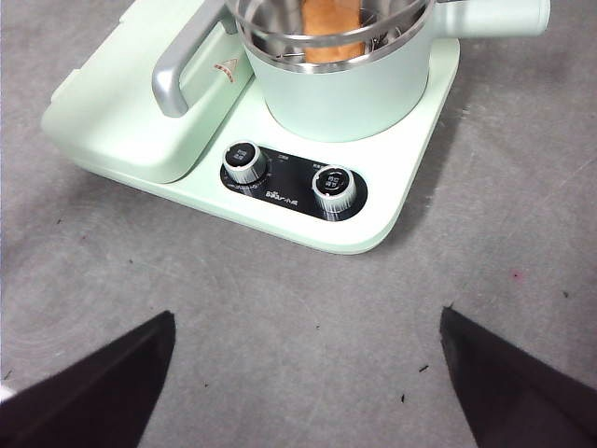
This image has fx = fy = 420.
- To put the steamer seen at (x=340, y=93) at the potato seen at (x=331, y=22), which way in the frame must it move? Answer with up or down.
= up
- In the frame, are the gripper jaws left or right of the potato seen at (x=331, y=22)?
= left
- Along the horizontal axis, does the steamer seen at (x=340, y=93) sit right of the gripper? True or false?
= true
